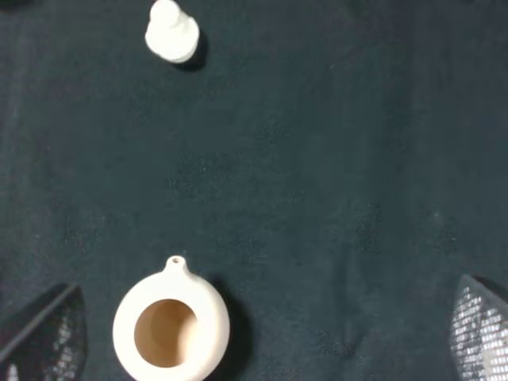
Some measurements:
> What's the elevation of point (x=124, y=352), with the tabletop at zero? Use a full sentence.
Relative to the tabletop, the height of point (x=124, y=352) is 0.054 m.
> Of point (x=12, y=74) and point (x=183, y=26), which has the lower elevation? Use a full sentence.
Of point (x=12, y=74) and point (x=183, y=26), point (x=12, y=74) is lower.
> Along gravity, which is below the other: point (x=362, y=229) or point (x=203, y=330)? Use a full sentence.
The one that's lower is point (x=362, y=229).
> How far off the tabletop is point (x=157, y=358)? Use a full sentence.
Relative to the tabletop, the height of point (x=157, y=358) is 0.042 m.
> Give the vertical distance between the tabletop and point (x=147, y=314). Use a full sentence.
Point (x=147, y=314) is 0.048 m above the tabletop.
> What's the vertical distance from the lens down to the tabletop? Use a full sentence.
The lens's height over the tabletop is 0.423 m.
